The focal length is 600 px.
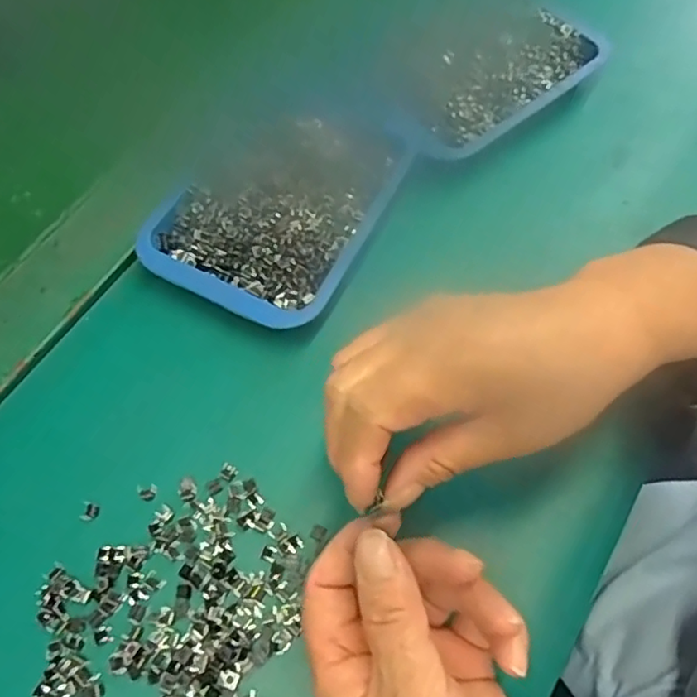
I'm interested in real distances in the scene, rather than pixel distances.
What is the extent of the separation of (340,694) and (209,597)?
88 mm

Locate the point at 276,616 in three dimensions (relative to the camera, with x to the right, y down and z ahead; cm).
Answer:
(-3.3, 12.0, 27.0)

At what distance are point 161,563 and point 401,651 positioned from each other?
0.440 feet

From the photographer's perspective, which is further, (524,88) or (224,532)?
(524,88)

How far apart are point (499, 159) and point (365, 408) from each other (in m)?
0.23

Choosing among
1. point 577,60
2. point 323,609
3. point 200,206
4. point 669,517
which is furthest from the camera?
point 669,517

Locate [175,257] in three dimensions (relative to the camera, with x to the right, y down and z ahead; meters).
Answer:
(-0.098, -0.052, 0.341)

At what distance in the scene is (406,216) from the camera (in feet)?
1.16

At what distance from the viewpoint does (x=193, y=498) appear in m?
0.29

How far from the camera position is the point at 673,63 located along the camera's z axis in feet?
1.35

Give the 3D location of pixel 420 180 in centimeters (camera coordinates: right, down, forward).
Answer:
(4.2, -9.9, 35.3)

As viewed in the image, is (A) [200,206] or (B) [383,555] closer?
(B) [383,555]

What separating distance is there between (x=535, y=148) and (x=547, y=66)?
0.172 ft

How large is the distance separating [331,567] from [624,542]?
0.30m

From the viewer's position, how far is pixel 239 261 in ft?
1.11

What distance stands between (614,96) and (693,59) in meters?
0.07

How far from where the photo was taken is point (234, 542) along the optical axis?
28.4cm

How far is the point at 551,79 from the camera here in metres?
0.38

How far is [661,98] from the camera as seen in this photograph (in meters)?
0.40

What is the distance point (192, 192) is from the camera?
349 millimetres

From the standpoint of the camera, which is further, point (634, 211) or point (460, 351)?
point (634, 211)

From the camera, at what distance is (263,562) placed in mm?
281

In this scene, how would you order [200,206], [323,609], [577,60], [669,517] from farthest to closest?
[669,517]
[577,60]
[200,206]
[323,609]
